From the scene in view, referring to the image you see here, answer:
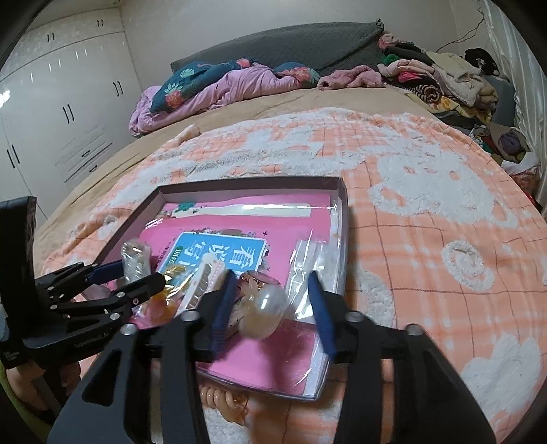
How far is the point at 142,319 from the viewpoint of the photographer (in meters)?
0.17

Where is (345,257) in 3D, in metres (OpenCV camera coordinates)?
(0.058, 0.026, 0.157)

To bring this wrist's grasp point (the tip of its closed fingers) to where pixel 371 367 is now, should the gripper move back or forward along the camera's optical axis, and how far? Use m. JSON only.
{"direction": "back", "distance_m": 0.085}

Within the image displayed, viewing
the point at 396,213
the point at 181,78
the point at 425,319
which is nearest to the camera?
the point at 425,319

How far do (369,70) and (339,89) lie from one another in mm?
414

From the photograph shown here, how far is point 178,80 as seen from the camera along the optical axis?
1.12 m

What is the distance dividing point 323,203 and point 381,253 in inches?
3.91

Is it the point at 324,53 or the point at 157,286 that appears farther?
the point at 324,53

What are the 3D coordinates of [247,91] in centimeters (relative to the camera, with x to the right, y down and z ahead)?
(-16.2, -87.5, 117.4)

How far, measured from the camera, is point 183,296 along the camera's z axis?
0.608 feet

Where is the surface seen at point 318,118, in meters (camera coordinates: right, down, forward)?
(0.138, -0.313, 0.554)

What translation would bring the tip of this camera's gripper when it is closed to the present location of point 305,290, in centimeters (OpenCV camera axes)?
(2.6, 1.6, 3.1)

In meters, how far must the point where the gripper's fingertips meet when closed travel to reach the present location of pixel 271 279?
0.04

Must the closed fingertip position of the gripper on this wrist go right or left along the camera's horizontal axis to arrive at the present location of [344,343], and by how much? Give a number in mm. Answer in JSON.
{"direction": "right", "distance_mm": 23}

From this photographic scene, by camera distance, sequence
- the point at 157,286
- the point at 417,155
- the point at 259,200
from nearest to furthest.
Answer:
the point at 157,286 < the point at 259,200 < the point at 417,155

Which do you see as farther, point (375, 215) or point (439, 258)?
point (375, 215)

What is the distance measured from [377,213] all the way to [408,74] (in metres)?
1.41

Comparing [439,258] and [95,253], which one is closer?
[439,258]

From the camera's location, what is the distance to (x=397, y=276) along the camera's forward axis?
16.0cm

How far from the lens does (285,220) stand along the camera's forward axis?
0.822ft

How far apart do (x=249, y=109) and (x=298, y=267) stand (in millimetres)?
972

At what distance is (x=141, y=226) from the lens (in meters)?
0.30

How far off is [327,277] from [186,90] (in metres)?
1.52

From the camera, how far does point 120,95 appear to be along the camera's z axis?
173.1 cm

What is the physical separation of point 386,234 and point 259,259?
13.8cm

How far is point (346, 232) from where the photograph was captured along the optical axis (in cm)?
17.2

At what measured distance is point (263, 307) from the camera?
12.6 cm
